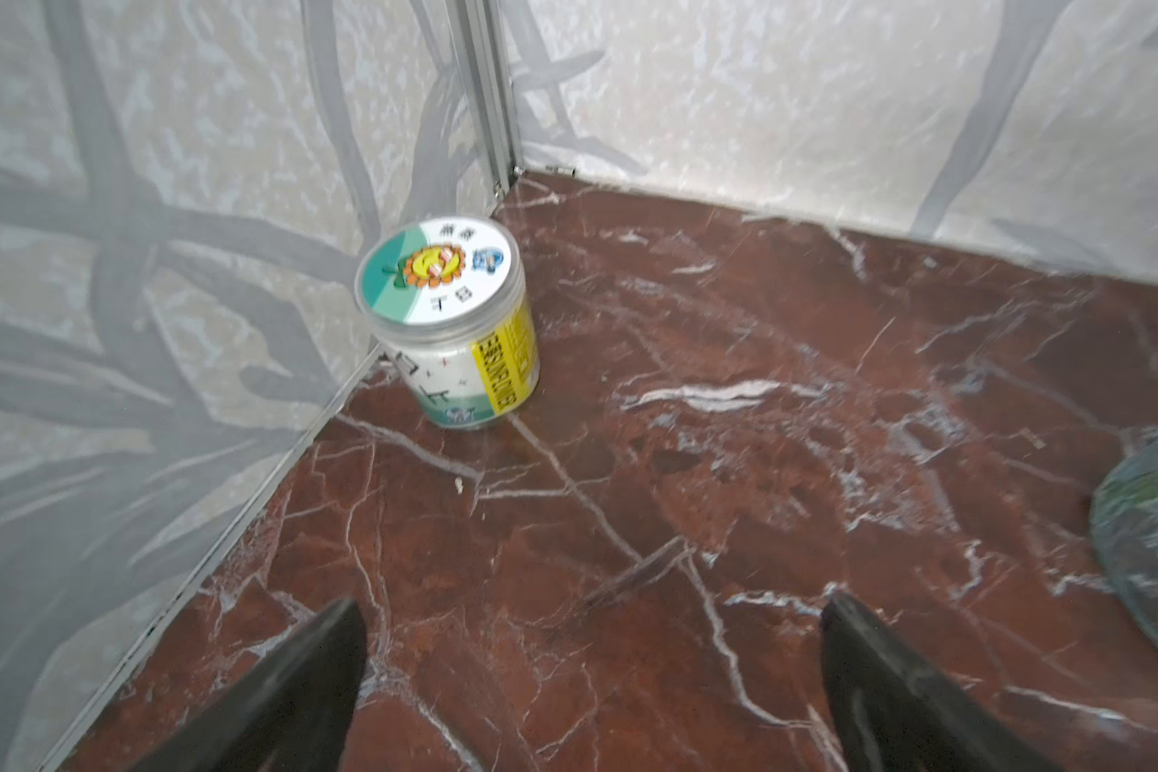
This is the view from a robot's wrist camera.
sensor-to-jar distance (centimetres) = 21
